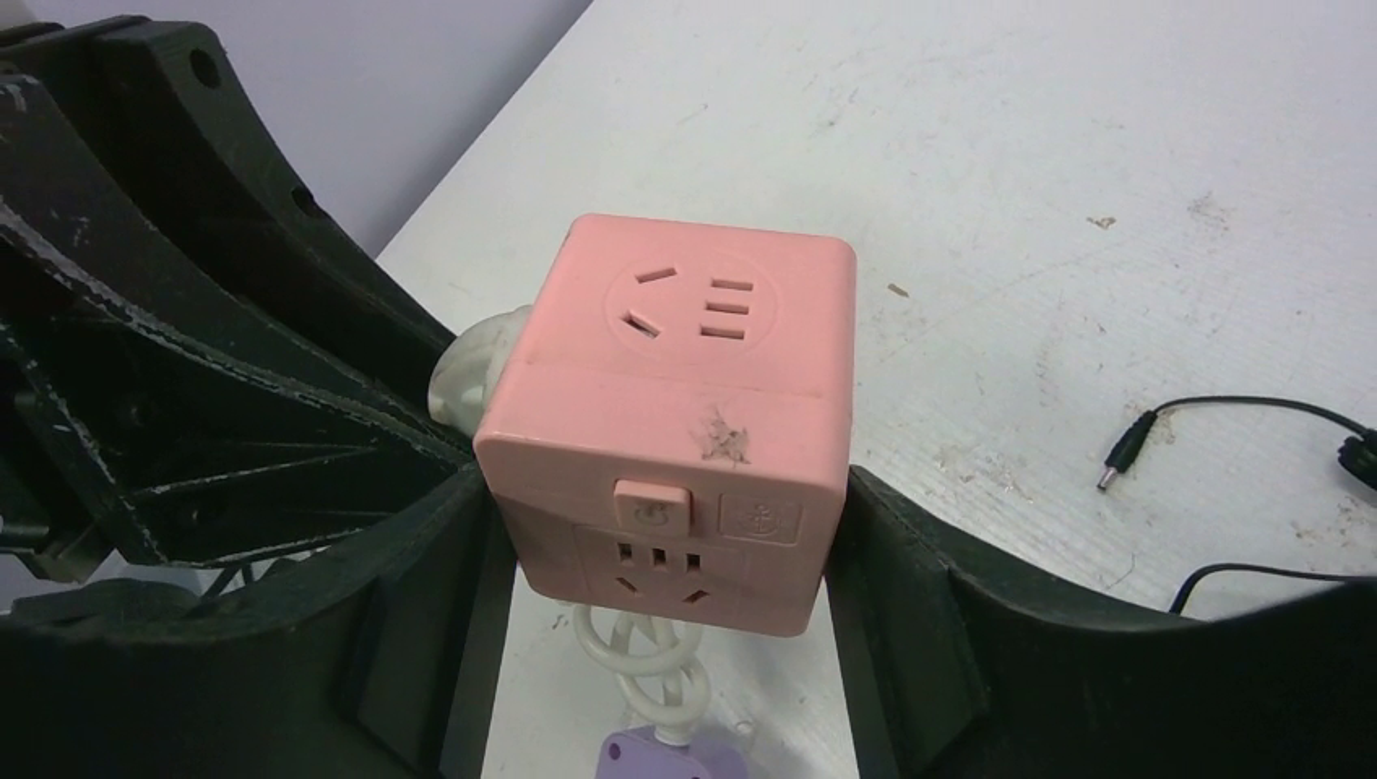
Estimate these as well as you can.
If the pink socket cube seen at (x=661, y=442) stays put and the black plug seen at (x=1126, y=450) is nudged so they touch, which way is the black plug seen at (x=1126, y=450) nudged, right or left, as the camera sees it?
left
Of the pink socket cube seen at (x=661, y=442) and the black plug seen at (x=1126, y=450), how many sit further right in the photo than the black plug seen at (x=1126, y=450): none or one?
none
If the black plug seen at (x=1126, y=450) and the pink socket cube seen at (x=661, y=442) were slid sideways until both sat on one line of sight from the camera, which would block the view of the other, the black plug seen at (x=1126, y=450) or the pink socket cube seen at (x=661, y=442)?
the pink socket cube
